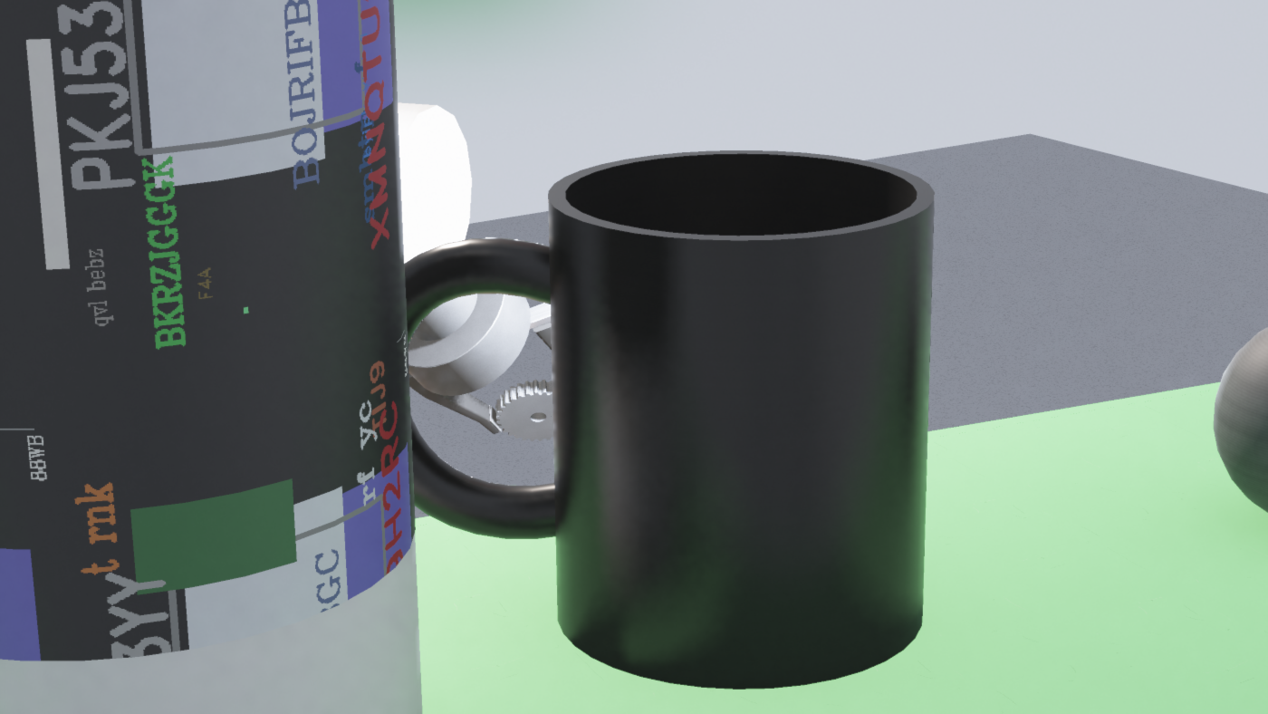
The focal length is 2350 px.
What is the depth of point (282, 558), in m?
0.325
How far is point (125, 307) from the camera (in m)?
0.304
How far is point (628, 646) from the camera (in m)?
0.404
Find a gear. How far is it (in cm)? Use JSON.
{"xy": [527, 410], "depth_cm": 151.1}
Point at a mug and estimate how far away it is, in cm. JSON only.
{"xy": [719, 411], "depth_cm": 38.4}
